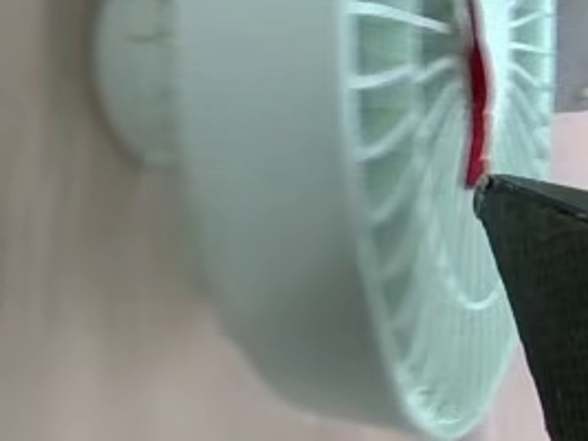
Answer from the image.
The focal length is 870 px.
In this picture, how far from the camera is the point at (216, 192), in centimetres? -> 9.5cm
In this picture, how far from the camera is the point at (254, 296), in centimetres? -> 9.9cm
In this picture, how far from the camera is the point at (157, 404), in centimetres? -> 17.4cm
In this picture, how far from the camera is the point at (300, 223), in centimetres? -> 9.6cm
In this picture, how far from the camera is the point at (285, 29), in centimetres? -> 9.0cm
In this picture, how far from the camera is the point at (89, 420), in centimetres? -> 15.6cm
